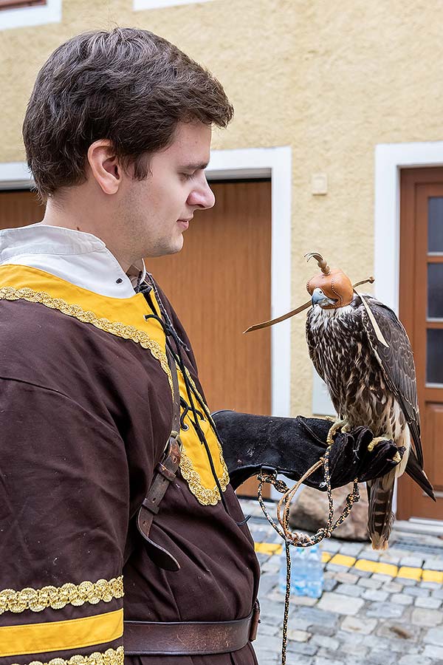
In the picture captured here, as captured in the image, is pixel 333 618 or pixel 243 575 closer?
pixel 243 575

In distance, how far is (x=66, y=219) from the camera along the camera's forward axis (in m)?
1.09

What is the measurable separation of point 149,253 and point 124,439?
339 mm

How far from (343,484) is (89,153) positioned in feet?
4.20

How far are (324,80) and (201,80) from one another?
405 centimetres

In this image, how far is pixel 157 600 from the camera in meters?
1.12

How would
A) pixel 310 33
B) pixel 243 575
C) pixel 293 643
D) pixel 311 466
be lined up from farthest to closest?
pixel 310 33
pixel 293 643
pixel 311 466
pixel 243 575

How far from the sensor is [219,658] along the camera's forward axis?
1.23 meters

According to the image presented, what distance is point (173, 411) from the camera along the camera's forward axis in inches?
45.4

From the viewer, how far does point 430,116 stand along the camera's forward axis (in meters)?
4.57

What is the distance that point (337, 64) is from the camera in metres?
4.78

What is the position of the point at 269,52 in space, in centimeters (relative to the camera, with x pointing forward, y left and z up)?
(495, -35, 203)

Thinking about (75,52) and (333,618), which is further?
(333,618)

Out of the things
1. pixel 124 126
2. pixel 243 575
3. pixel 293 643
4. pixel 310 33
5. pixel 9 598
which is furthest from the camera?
pixel 310 33

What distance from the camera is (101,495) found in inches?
36.4

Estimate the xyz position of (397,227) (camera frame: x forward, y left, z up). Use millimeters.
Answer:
(4828, -1244, 738)

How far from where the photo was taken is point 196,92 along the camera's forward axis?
1083mm

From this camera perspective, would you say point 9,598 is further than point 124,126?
No

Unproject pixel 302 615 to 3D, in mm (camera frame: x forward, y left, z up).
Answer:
(3771, -446, -1559)

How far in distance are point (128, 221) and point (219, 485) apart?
0.53 metres

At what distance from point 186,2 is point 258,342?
266 centimetres

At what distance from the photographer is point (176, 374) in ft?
4.05

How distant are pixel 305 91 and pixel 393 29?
0.70 m
